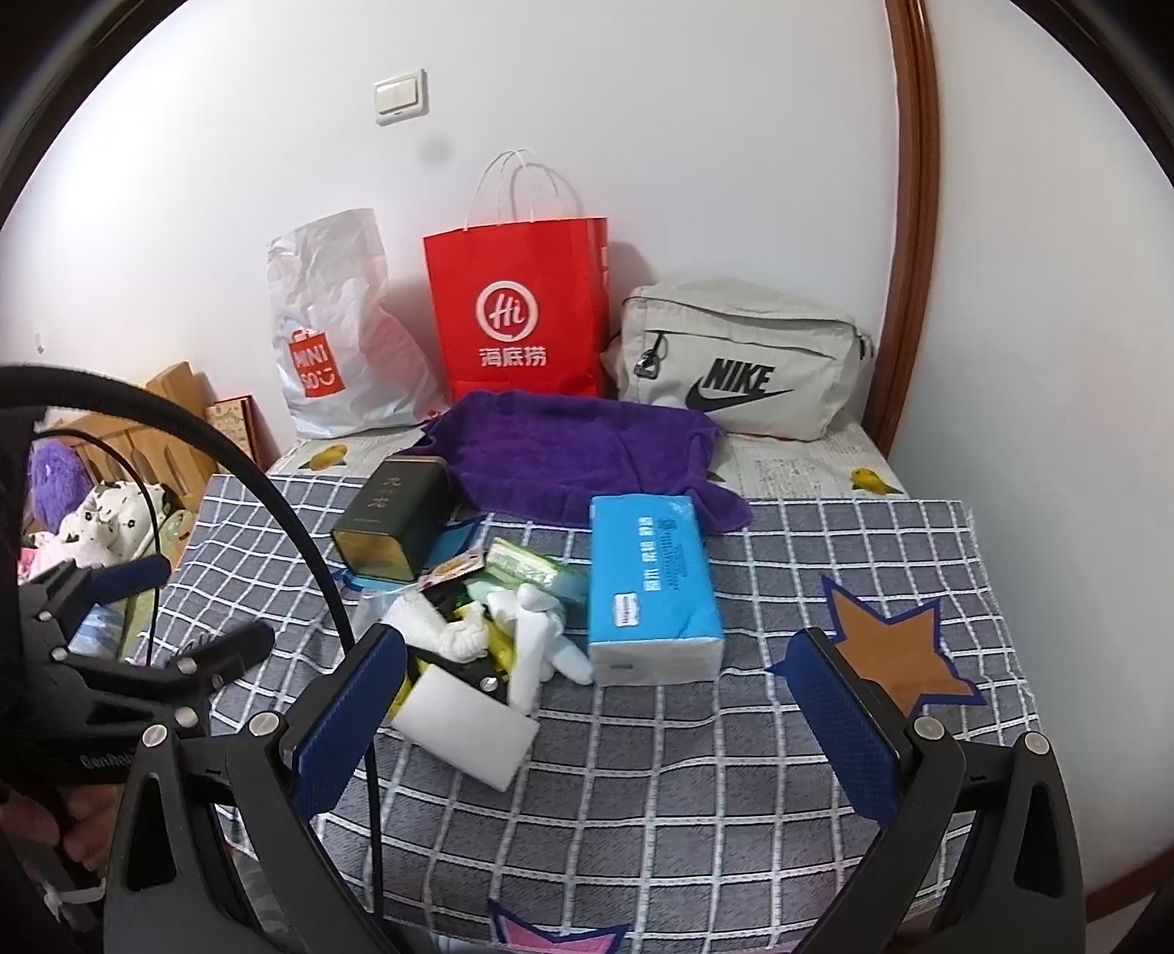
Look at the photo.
Which is the wider of the two in real life, the blue pack or the grey pouch? -> the grey pouch
Would a robot that picked up the grey pouch and carried it to the white sponge block at (x=467, y=723) need to move it farther from the camera or closer to the camera? -> closer
Which horizontal direction does the white sponge block at (x=467, y=723) take toward the grey pouch in this image, right or left? -> right
Quick one: in the image, is the white sponge block at (x=467, y=723) right of the blue pack or left of it? -> left
Taking the purple towel at (x=573, y=456) as the starting point, is the white sponge block at (x=467, y=723) up or down in the frame? -> down
In the image, should the grey pouch move up or down to reach the blue pack? -> down
